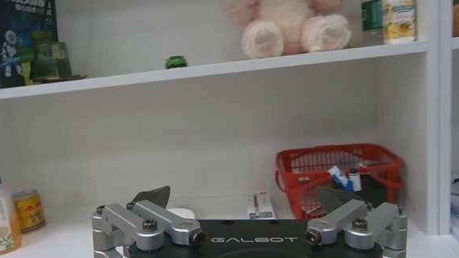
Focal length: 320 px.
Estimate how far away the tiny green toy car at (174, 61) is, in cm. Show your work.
Physical size ~ 3.8 cm
Opposite edges: (165, 63), (185, 60)
Apparent size = sqrt((185 - 165)**2 + (63 - 60)**2) = 20 px
Depth = focal length * physical size / apparent size = 320 * 3.8 / 20 = 60.8 cm
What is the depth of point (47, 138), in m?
0.858
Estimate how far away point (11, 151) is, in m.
0.848
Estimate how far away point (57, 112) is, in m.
0.841
